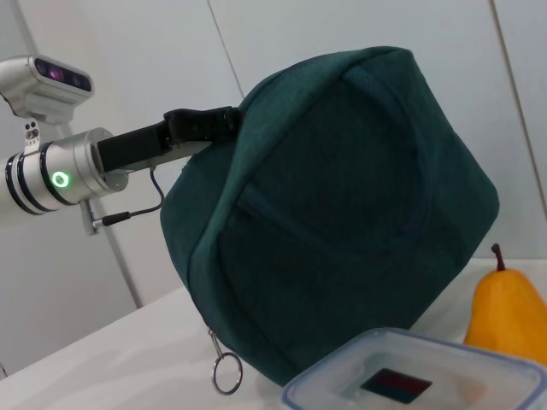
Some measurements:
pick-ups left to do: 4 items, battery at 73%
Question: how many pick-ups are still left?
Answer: there are 4 items left to pick up.

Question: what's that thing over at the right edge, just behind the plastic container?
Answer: a yellow-orange pear

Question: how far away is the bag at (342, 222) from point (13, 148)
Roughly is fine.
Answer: approximately 103 cm

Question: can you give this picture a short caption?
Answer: robot arm gripping a dark green bag

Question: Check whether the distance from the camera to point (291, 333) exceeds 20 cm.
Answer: yes

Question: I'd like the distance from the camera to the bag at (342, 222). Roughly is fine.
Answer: approximately 34 cm

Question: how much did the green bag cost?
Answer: i can't tell what it cost just from the photo.

